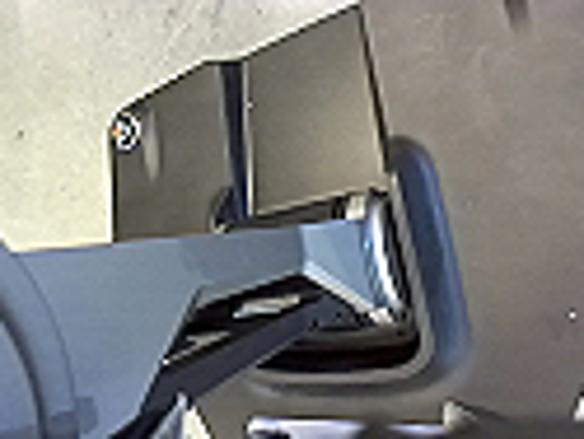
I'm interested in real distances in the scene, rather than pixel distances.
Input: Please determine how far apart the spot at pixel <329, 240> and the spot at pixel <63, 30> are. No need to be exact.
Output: Around 1.12 meters
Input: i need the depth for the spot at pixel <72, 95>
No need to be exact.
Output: Around 1.06 meters
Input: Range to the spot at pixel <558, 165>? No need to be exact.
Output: Around 0.37 meters
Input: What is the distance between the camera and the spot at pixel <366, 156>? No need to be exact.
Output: Around 0.47 meters
